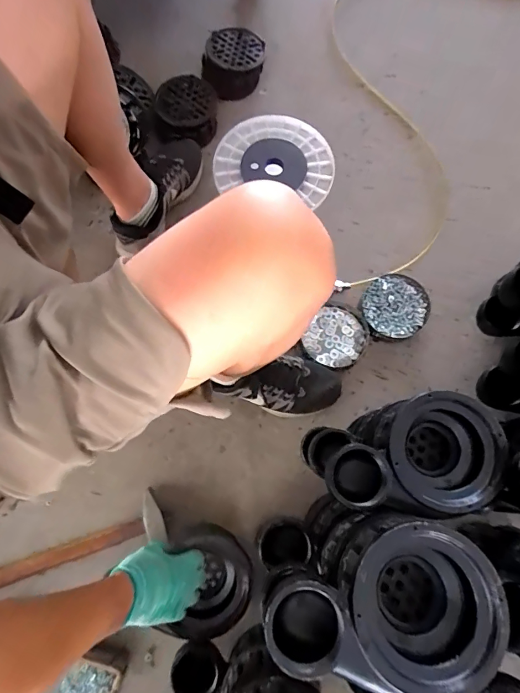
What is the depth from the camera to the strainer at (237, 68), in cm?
93.2
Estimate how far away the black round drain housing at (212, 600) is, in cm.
64.3
